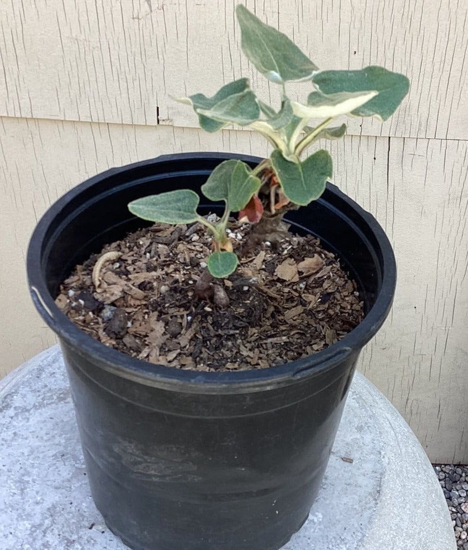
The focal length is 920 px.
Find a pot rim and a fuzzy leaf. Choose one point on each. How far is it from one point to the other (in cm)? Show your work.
Pot rim: at (206, 377), depth ≈ 40.0 cm
Fuzzy leaf: at (364, 82), depth ≈ 39.4 cm
Gap in the image plane ≈ 14.4 cm
Depth gap = 40.0 - 39.4 = 0.6 cm
Straight-line distance = √(gap in the image plane² + depth gap²) = √(14.4² + 0.6²) = 14.4 cm
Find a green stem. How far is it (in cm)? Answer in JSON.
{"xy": [311, 136], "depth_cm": 42.0}
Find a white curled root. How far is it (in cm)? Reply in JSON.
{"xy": [101, 263], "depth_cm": 50.7}
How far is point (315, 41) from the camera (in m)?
0.611
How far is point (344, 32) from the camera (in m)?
0.610
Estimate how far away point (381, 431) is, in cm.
58.4
